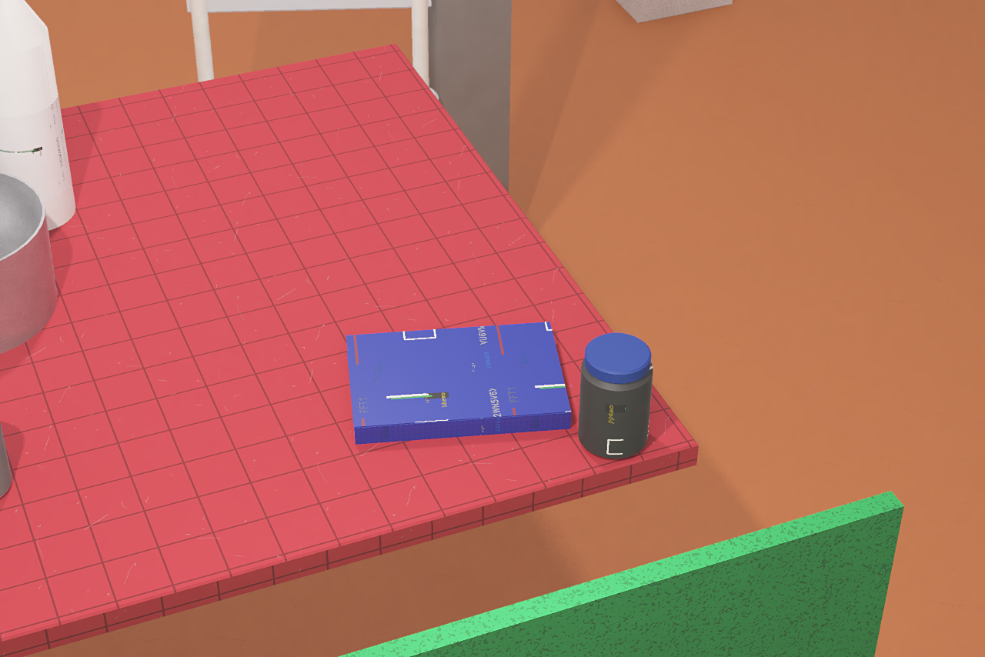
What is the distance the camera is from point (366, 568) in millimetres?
3023

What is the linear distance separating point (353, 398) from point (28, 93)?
516 millimetres

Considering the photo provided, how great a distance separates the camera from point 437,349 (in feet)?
6.35

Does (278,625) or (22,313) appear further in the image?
(278,625)

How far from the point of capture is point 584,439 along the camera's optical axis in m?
1.84

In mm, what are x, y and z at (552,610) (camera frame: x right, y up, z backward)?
(46, -216, -1425)

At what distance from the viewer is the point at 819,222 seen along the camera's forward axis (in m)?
3.81

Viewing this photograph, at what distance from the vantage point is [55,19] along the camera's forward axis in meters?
4.46

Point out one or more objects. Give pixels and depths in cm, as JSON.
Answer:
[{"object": "jar", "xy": [615, 395], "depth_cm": 178.0}]

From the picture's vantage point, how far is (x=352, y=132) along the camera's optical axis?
231.1 cm

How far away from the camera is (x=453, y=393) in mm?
1880

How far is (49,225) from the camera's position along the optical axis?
2.14m

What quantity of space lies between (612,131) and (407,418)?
2.32 metres

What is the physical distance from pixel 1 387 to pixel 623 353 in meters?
0.65

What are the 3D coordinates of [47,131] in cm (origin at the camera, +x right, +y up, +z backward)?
(-49.6, 22.0, -207.0)

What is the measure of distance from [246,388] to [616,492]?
1.35m

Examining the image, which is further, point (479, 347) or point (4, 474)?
point (479, 347)

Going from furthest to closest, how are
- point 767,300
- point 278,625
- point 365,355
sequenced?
point 767,300 → point 278,625 → point 365,355
